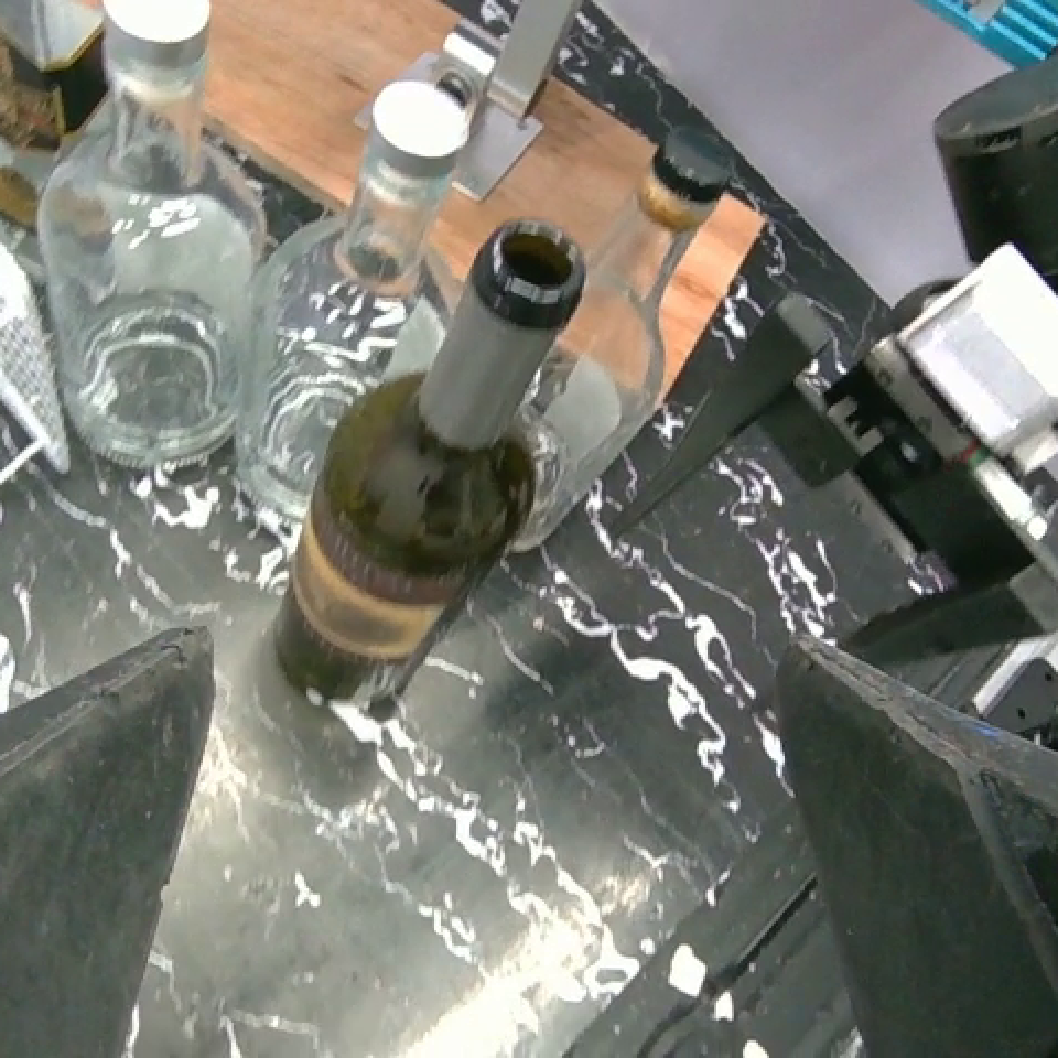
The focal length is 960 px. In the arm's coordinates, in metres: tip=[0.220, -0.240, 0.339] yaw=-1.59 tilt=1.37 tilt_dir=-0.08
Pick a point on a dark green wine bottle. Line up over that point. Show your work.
Dark green wine bottle: at (422, 501)
Going straight down, the gripper lands at: (269, 898)
Error right in the image ≈ 0.016 m
Error up in the image ≈ 0.099 m
Image right, in the arm's axes = (cos(yaw), sin(yaw)) = (cos(-1.59), sin(-1.59)) = (-0.019, -1.000)
Image up, in the arm's axes = (-sin(yaw), cos(yaw)) = (1.000, -0.019)
Move = error right × image right + error up × image up = 0.016 × (-0.019, -1.000) + 0.099 × (1.000, -0.019) = (0.099, -0.018) m
Target = tip + move = (0.220, -0.240) + (0.099, -0.018) = (0.319, -0.258) m
Length of the move = √(0.099² + (-0.018)²) = 0.101 m
Already lined up (within 0.02 m)? 0.101 ≥ 0.02, so no
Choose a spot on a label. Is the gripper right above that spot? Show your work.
Label: at (369, 607)
Going straight down, the gripper lands at: (269, 898)
Error right in the image ≈ 0.012 m
Error up in the image ≈ 0.087 m
Image right, in the arm's axes = (cos(yaw), sin(yaw)) = (cos(-1.59), sin(-1.59)) = (-0.019, -1.000)
Image up, in the arm's axes = (-sin(yaw), cos(yaw)) = (1.000, -0.019)
Move = error right × image right + error up × image up = 0.012 × (-0.019, -1.000) + 0.087 × (1.000, -0.019) = (0.087, -0.014) m
Target = tip + move = (0.220, -0.240) + (0.087, -0.014) = (0.307, -0.254) m
Length of the move = √(0.087² + (-0.014)²) = 0.088 m
Lined up (within 0.02 m)? 0.088 ≥ 0.02, so no
